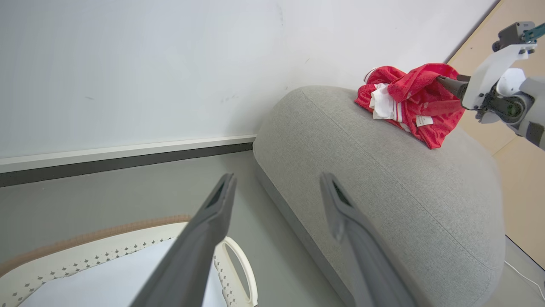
- At which pixel can you see a grey seat, and how far away, in centimeters?
- (383, 178), 37.2 cm
- Depth difference? the point at (97, 163) vs. the basket @ (106, 251). In centimeters, please. Tell me briefly.
- Estimated 17.6 cm.
- What's the 3D distance the point at (292, 198) to the point at (276, 262)? In centimeters, please. Tell me briefly.
- Straight line: 16.6 cm.
